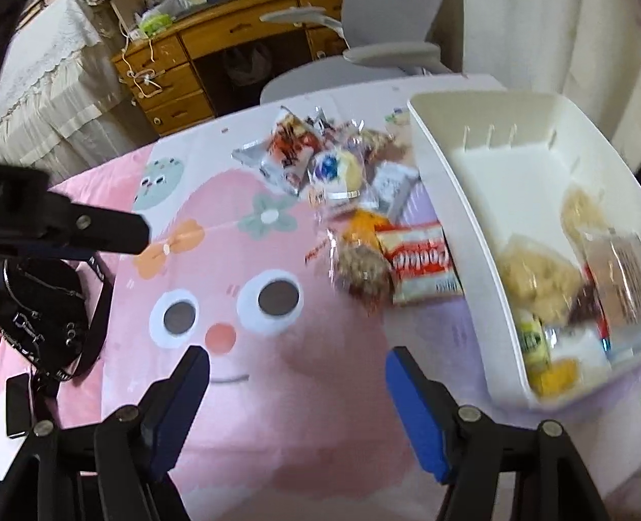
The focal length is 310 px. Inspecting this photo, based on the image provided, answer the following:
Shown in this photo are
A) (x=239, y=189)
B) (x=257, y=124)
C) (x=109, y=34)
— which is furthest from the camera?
(x=109, y=34)

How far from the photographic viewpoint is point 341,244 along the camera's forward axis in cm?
29.2

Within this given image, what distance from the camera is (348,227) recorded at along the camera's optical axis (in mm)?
320

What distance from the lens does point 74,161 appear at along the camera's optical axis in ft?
3.95

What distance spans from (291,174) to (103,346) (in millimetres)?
449

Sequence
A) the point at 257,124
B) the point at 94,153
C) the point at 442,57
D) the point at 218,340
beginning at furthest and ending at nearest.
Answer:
the point at 94,153
the point at 442,57
the point at 257,124
the point at 218,340

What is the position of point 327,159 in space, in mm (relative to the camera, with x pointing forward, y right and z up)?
(330, 8, 110)

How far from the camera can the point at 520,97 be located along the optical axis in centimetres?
28.8

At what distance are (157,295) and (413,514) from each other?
1.139 ft

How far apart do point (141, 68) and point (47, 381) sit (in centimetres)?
125.0

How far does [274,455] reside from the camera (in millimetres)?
224

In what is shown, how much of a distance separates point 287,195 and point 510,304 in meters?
0.27

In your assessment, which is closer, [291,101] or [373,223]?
[373,223]

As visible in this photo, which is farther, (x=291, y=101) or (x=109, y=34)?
(x=109, y=34)

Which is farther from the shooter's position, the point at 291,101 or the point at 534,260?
the point at 291,101

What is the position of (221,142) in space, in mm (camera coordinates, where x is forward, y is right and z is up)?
(454, -155, 190)

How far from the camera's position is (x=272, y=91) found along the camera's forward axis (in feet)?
2.94

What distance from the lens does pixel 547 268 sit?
22.9 centimetres

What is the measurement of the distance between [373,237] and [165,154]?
1.329 feet

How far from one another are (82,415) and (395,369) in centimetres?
57.9

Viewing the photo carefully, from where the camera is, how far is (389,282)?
10.33 inches

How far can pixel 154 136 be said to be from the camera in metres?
1.37

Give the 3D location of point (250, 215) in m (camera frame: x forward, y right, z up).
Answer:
(0.361, -0.082, 0.053)
